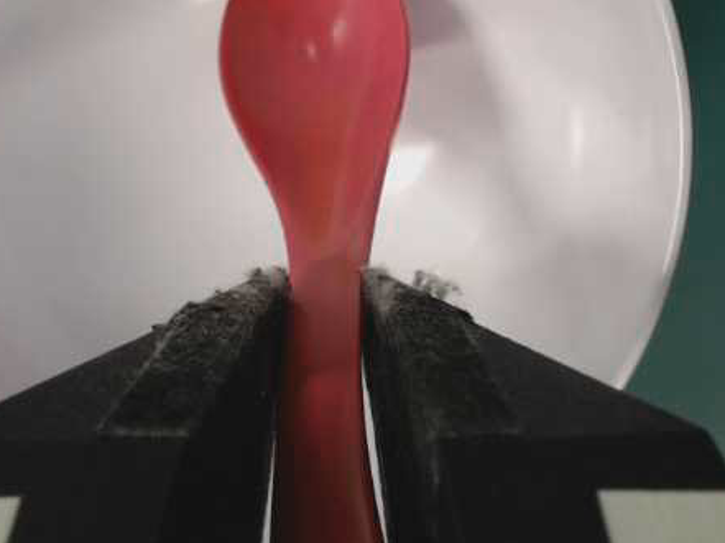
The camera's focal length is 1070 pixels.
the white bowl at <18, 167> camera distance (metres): 0.219
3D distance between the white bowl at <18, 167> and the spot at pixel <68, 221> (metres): 0.015
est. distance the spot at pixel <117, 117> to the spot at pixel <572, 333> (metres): 0.108
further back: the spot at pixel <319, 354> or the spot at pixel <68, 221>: spot at pixel <68, 221>
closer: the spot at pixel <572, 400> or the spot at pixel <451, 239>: spot at pixel <572, 400>
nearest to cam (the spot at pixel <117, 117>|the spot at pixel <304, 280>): spot at pixel <304, 280>
